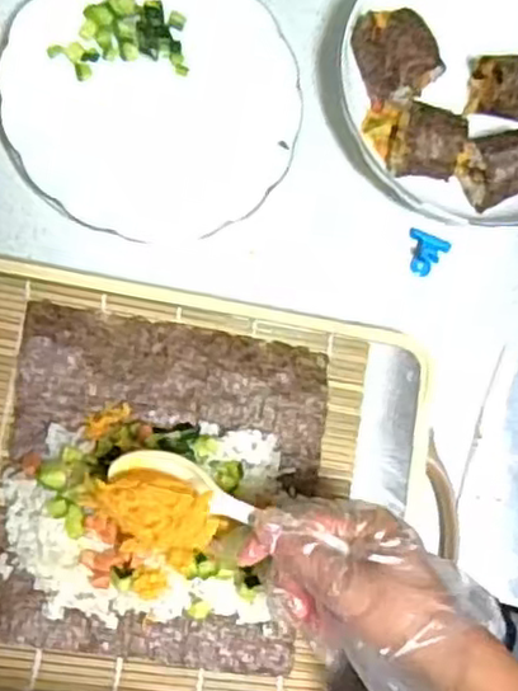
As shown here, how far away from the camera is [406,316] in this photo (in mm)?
584

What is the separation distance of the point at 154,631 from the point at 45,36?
38.6 cm

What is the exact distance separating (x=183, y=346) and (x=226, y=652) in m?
0.186

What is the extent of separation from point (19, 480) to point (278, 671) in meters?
0.191

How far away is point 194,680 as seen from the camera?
0.474 metres

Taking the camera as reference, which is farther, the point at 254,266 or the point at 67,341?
the point at 254,266

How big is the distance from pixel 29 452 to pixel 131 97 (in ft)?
0.822

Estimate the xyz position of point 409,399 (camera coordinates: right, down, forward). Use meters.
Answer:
(0.097, 0.036, 0.550)

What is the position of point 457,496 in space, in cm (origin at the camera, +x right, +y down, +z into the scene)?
(13.2, 10.1, 55.6)

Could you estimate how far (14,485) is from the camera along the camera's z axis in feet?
1.564

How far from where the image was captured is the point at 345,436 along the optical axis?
53.0 centimetres

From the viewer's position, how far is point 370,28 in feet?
1.922

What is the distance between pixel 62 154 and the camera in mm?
561

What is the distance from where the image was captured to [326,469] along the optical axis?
0.520 m

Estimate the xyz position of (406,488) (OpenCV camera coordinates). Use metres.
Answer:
(0.095, 0.093, 0.539)

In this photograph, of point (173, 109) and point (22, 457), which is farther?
point (173, 109)

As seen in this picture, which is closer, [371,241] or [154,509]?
[154,509]

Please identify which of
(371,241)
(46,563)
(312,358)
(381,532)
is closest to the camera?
(381,532)

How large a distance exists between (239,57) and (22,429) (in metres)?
0.291

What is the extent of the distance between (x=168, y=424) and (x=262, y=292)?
0.115 meters

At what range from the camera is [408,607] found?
38.7 centimetres

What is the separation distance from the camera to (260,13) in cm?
60.5

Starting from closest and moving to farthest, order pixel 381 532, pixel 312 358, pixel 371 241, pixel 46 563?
pixel 381 532
pixel 46 563
pixel 312 358
pixel 371 241
